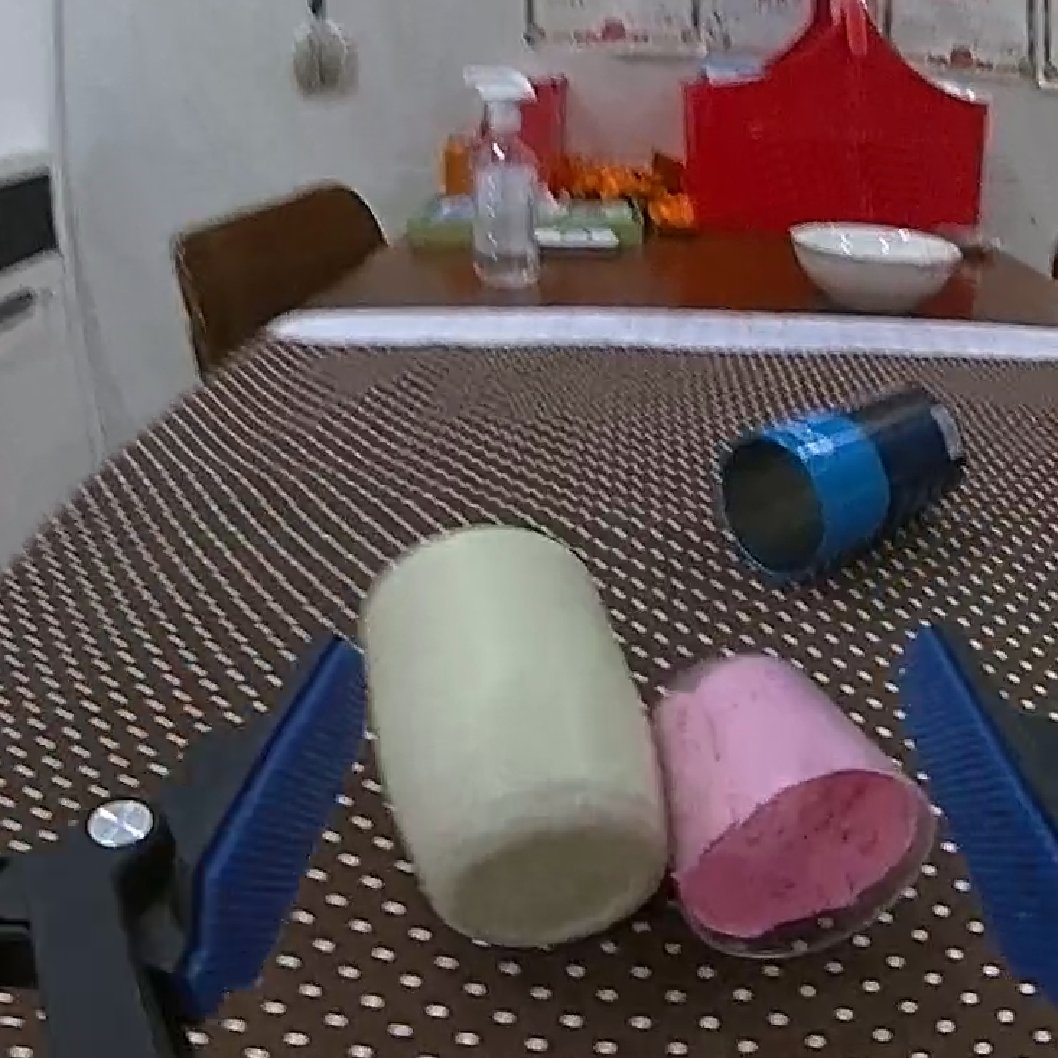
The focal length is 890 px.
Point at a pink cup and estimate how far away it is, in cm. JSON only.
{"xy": [794, 830], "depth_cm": 20.4}
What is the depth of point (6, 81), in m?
1.226
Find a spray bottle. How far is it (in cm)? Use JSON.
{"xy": [505, 185], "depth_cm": 87.5}
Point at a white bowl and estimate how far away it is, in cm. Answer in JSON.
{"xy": [875, 270], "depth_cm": 79.9}
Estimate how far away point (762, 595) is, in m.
0.377
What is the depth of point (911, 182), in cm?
115.3
